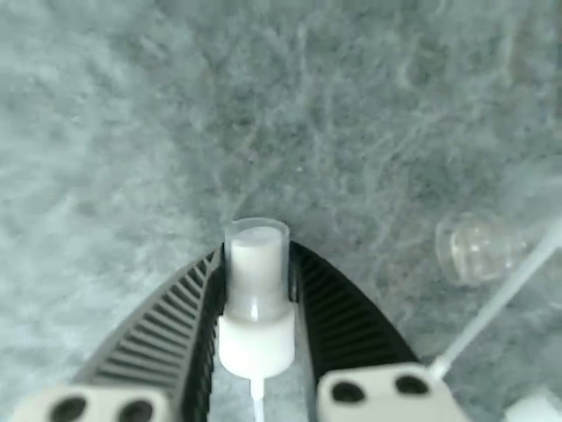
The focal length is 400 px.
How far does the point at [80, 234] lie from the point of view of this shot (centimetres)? 13.0cm.
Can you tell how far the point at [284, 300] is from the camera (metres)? 0.129m.
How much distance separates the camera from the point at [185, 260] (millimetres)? 132mm.
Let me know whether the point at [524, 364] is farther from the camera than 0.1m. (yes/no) Yes.
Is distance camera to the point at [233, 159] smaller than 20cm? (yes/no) Yes.
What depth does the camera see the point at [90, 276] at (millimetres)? 134mm.
